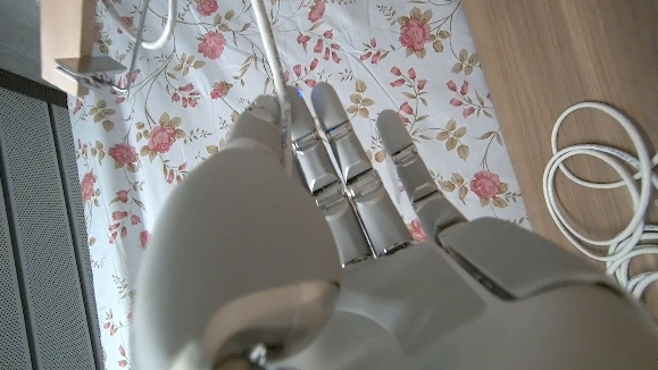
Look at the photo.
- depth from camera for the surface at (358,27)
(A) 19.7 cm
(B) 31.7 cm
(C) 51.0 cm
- C
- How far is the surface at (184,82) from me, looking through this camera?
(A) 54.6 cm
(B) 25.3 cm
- A
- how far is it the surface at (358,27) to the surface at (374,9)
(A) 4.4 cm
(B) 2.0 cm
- A
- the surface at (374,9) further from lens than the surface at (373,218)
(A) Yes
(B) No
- A
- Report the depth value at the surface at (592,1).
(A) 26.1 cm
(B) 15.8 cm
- A
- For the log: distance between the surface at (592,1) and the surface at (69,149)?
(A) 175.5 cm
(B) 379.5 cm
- A
